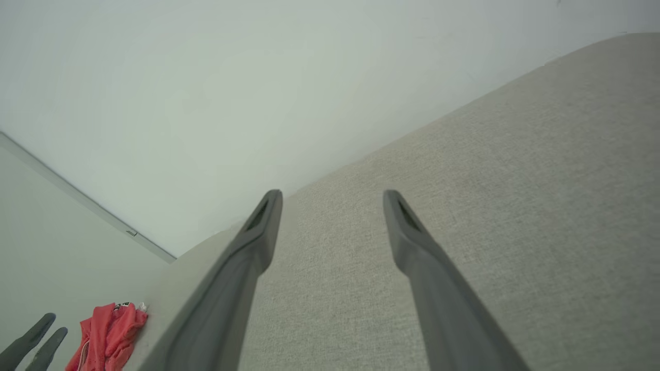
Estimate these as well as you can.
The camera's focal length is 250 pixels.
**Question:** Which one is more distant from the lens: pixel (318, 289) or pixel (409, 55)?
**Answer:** pixel (409, 55)

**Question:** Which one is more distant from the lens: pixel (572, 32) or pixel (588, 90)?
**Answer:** pixel (572, 32)

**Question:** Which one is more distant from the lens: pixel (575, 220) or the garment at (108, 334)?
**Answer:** the garment at (108, 334)

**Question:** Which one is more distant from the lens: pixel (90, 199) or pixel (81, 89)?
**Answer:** pixel (90, 199)

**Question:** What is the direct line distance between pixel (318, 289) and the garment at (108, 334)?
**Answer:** 19 inches

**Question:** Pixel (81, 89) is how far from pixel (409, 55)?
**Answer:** 34 inches

